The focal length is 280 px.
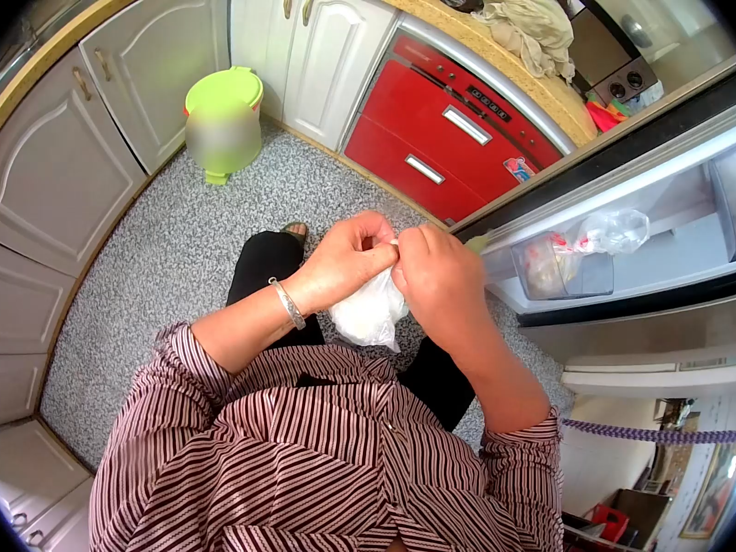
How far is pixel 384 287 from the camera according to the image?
0.318 meters

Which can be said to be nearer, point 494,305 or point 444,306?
point 444,306

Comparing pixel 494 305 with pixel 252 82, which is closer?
pixel 252 82

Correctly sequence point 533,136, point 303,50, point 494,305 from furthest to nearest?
point 494,305 → point 303,50 → point 533,136

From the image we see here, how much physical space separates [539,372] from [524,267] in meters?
1.104

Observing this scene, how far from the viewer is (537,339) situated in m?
1.233

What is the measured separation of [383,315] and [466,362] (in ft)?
0.351

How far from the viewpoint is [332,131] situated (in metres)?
0.934

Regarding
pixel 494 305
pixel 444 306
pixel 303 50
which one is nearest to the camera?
pixel 444 306

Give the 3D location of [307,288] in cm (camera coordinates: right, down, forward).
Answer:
(-5.8, 1.2, 26.9)

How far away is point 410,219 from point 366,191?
0.700ft

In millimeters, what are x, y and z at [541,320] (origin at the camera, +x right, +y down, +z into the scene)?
(855, 216, 1195)

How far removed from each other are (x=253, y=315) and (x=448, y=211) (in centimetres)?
92.5

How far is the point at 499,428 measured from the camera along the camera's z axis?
0.274m

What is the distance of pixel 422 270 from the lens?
251mm

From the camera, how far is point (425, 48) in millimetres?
508

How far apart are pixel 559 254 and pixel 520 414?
11.52 inches

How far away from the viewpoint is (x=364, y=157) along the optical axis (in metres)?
1.005

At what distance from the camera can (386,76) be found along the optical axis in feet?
3.930

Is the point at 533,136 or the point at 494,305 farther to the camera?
the point at 494,305

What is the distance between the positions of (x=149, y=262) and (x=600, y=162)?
48.37 inches

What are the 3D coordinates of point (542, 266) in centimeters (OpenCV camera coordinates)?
(29.9, -1.7, 41.9)

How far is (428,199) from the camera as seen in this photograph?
41.13 inches
